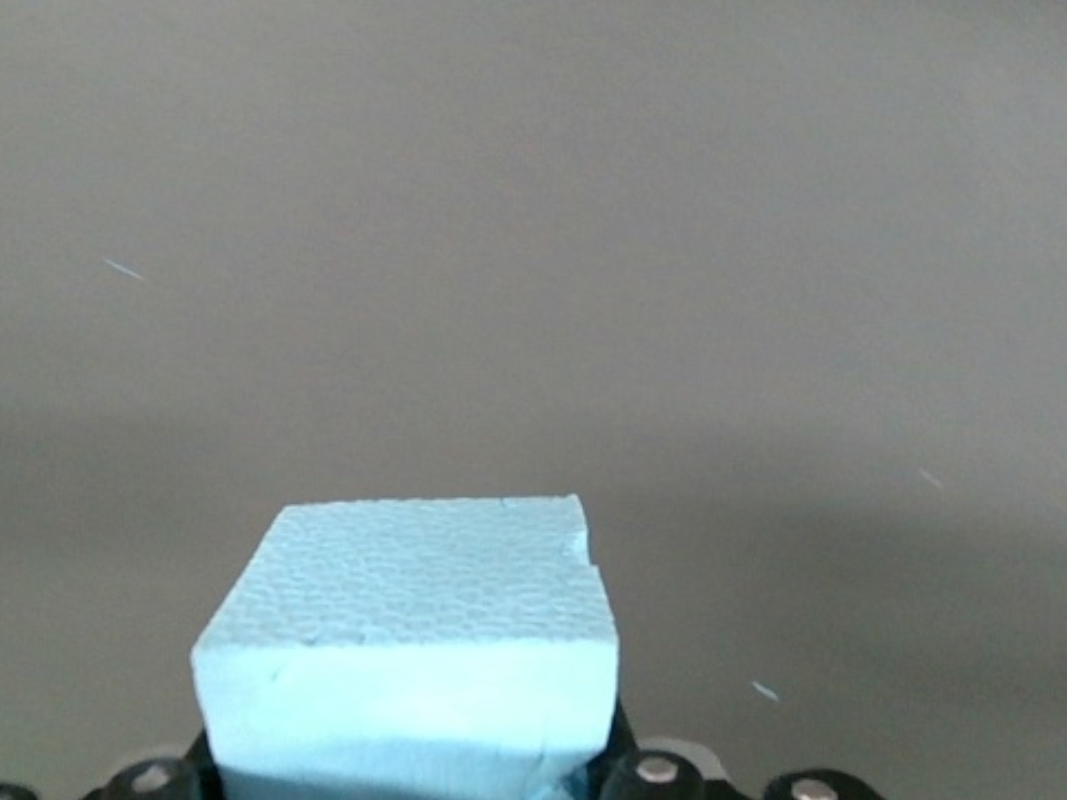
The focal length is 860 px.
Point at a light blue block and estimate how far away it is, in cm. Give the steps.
Position in the image: (405, 661)
Opposite edges: (206, 720), (613, 713)
Size in pixels = √((613 - 206)² + (720 - 713)²) = 407 px
Real size ≈ 5.7 cm
Distance = focal length · real size / size in pixels = 860 · 5.7 / 407 = 12.0 cm
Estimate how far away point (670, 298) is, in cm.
43.1
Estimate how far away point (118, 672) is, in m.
0.485
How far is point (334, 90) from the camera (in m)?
0.407
